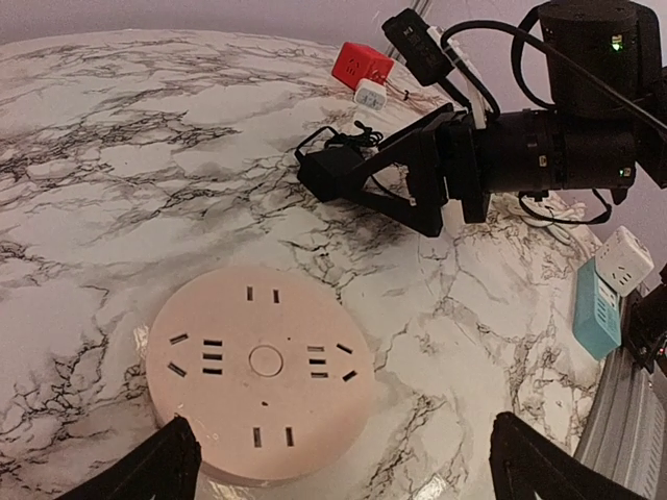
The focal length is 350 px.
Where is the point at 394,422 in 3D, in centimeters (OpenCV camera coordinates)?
(2.9, 8.8, 17.4)

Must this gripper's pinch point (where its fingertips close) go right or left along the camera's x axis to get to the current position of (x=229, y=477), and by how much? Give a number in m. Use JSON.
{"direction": "left", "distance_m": 0.043}

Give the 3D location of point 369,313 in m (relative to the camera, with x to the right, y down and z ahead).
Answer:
(0.018, 0.035, 0.217)

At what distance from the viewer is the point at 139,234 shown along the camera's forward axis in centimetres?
18.6

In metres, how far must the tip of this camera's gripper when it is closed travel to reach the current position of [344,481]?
0.072

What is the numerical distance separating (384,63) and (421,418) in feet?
1.538

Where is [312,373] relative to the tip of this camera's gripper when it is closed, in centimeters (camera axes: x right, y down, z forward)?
(-1.3, -0.4, 5.1)

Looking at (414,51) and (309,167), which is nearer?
(414,51)

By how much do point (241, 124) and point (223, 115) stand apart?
22 millimetres

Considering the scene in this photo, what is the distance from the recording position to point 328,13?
597mm

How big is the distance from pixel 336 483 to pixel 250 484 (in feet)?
0.140

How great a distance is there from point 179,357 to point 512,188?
8.42 inches

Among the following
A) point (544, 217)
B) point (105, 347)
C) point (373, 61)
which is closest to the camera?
point (105, 347)

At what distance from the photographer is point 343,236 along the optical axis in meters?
0.255

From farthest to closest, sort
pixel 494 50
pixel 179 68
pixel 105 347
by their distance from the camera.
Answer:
pixel 494 50, pixel 179 68, pixel 105 347

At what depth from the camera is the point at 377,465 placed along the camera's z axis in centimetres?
15.4

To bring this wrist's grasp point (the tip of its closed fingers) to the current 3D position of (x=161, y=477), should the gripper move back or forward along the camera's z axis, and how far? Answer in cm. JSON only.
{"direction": "back", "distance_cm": 2.2}

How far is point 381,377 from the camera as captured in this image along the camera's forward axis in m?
0.190

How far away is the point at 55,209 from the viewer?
0.556 feet

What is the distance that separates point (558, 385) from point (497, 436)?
20.9 cm

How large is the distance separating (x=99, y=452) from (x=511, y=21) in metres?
0.874

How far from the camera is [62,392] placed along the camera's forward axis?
0.379ft

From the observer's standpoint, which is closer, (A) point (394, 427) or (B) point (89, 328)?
(B) point (89, 328)

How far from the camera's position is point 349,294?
0.727ft

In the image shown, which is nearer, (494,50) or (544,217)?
(544,217)

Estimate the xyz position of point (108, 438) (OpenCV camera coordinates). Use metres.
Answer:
(-0.098, 0.077, 0.114)

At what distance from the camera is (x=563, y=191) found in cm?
59.7
